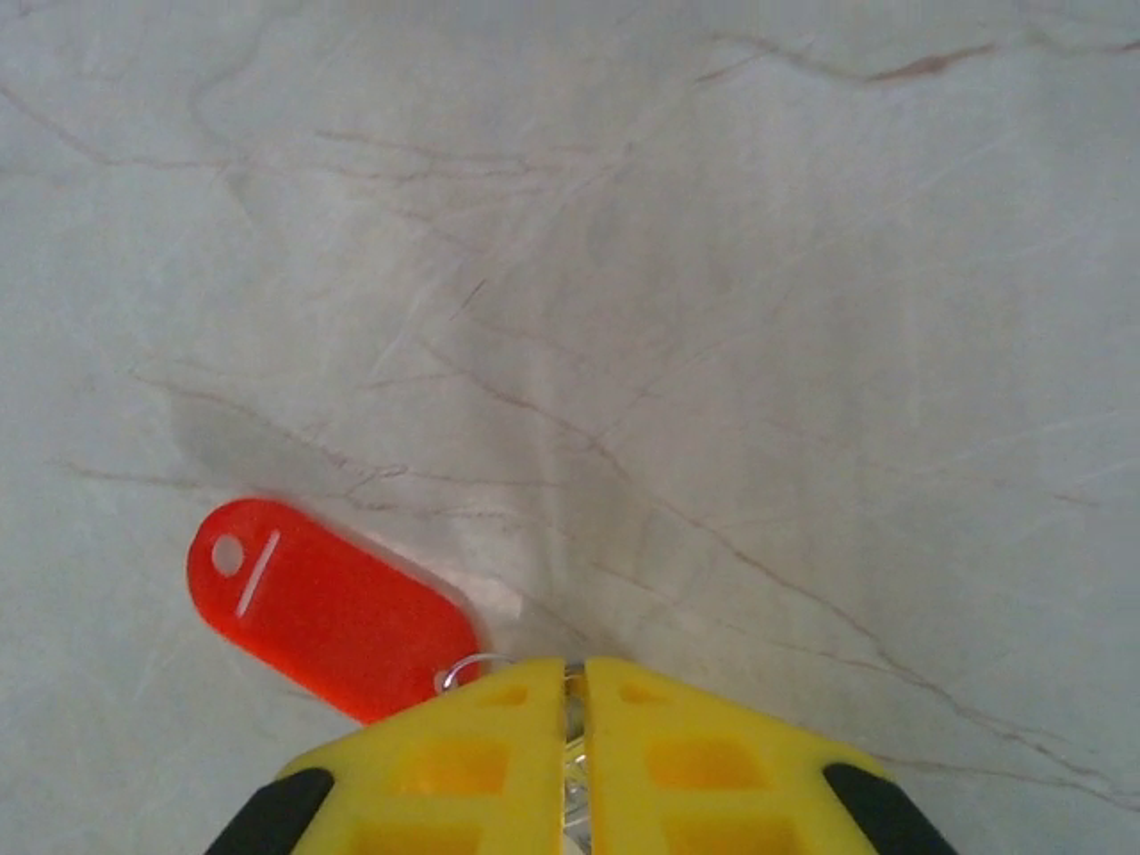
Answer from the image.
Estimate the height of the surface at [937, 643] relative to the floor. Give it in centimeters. 0.0
